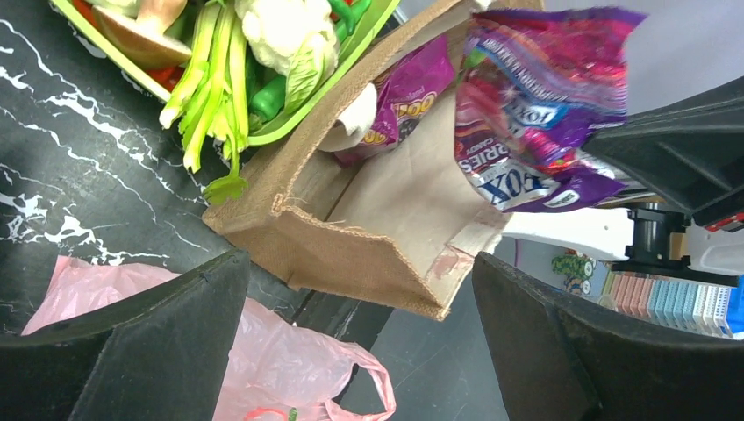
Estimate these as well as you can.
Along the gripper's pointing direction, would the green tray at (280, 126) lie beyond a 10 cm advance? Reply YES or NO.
YES
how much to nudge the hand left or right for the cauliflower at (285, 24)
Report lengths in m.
0.073 m left
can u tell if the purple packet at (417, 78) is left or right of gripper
Right
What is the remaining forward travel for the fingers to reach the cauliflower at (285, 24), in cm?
28.3 cm
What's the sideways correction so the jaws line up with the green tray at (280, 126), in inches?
3.3 in left
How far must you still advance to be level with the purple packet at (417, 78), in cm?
28.0 cm
